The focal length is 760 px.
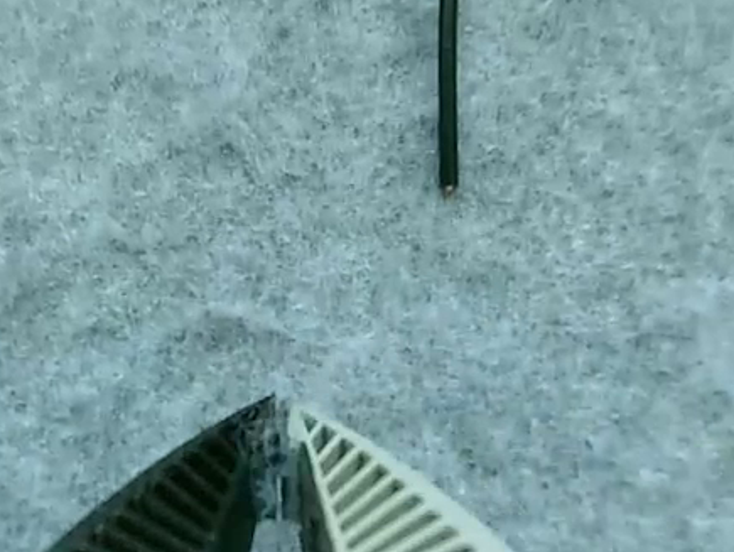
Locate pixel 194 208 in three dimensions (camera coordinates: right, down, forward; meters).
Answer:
(-0.032, -0.013, 0.140)

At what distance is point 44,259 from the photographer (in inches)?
5.50

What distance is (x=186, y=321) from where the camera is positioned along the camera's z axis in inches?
5.40

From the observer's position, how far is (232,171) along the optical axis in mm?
141

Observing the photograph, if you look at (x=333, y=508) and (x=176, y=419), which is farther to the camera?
(x=176, y=419)

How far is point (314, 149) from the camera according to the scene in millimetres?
140

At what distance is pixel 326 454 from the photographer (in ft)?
0.362

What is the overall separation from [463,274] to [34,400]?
0.082 m

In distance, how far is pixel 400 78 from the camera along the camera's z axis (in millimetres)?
141

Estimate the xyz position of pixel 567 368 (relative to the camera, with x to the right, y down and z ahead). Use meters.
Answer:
(0.035, 0.016, 0.133)

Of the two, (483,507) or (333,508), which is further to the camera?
(483,507)

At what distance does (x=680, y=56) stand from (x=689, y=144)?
0.016 meters

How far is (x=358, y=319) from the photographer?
0.446 ft

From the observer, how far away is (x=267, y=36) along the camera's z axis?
14.3 cm

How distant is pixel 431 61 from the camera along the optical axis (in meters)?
0.142

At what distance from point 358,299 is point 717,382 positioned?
62 mm

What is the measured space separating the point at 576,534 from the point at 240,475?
0.193 ft

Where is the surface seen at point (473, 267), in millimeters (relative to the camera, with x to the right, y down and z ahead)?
(19, -1, 136)

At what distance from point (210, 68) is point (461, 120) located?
0.156 ft

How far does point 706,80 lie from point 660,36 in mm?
11
